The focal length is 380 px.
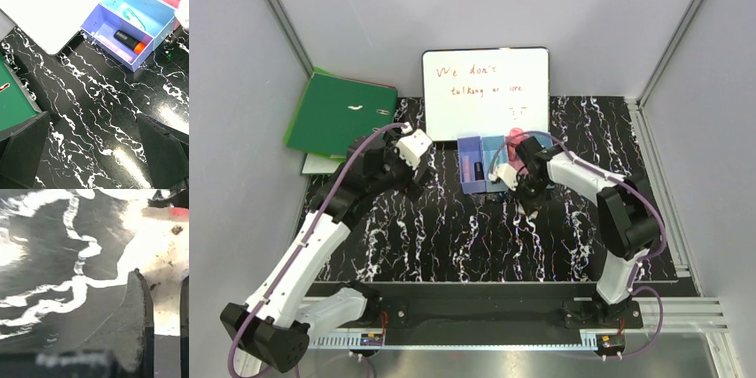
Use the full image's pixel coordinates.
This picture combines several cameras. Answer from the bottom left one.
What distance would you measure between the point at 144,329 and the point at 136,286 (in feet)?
0.12

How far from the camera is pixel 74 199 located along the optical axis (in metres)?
0.17

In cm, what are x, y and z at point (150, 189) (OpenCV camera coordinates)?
(2.3, -3.9, 15.3)

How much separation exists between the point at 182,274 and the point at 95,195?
5.0 cm

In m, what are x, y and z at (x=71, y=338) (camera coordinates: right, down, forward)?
(-0.012, 0.031, 0.230)

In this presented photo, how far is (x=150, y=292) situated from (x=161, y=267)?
0.02 m

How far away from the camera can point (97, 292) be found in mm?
200

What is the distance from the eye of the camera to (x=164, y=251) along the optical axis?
15.2cm

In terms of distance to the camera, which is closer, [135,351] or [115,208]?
[135,351]

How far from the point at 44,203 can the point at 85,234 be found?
0.074 feet

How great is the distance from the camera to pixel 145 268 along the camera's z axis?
0.16 meters

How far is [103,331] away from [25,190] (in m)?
0.10

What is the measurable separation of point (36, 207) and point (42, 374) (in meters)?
0.15

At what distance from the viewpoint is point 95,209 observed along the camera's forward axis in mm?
167

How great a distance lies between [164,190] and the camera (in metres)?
0.15

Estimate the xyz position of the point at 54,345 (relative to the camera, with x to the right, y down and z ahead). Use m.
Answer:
(-0.022, 0.036, 0.238)

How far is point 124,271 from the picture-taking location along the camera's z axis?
187 mm

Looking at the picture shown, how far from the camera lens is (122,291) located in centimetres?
19.6

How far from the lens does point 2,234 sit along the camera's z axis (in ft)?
0.62
